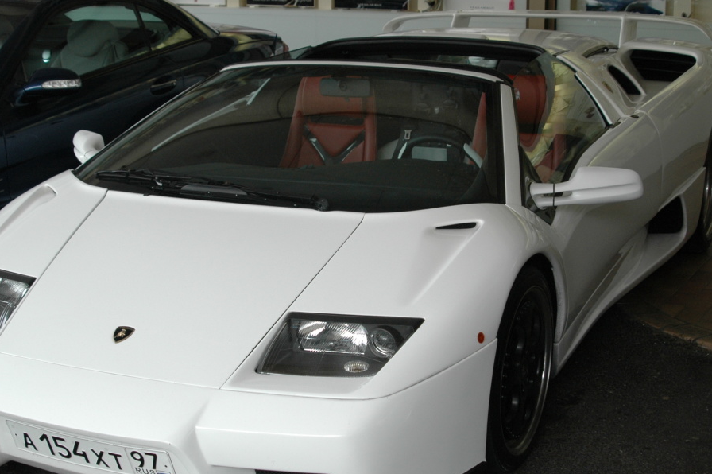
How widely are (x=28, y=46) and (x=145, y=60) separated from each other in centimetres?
73

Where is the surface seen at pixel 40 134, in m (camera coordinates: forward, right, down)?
(4.52, -1.45, -0.47)

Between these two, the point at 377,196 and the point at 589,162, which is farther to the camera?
the point at 589,162

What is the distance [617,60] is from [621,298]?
3.79 ft

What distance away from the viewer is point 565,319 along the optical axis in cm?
321

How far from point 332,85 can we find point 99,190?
93 cm

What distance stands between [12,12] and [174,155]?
6.79 feet

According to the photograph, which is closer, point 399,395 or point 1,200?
point 399,395

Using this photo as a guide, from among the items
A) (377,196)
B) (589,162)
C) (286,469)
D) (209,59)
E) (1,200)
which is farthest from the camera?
(209,59)

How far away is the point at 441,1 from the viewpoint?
29.9 feet

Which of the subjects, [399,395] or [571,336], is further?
[571,336]

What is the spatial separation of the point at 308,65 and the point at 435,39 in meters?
0.70

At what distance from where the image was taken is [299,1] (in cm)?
961

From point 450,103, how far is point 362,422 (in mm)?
1398

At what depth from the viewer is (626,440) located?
10.5 ft

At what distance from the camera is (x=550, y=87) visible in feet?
12.6

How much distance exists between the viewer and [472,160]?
3147 millimetres

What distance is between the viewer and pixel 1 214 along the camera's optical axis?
125 inches

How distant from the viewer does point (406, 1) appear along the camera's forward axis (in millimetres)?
9213

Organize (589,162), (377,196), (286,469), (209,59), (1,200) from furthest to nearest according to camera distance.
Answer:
(209,59) > (1,200) > (589,162) > (377,196) > (286,469)

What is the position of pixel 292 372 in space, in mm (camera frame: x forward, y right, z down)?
(2415, -157, 333)

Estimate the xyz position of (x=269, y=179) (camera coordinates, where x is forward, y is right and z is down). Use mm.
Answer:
(3141, -275, -184)

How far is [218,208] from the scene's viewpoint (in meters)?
2.97
